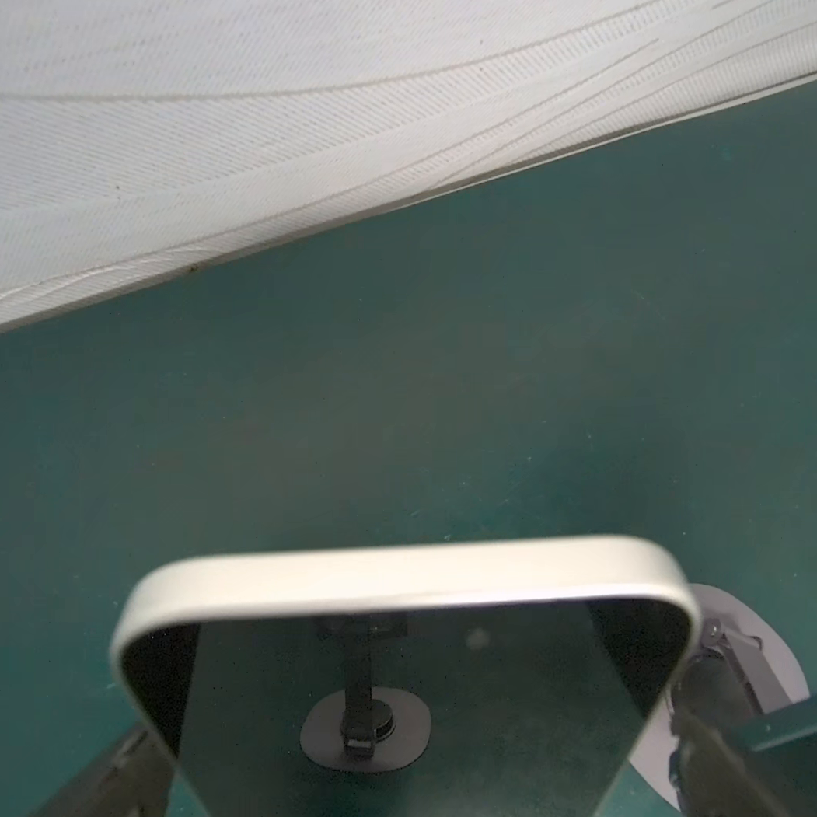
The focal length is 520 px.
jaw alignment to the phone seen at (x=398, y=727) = 0 cm to the left, 2 cm up
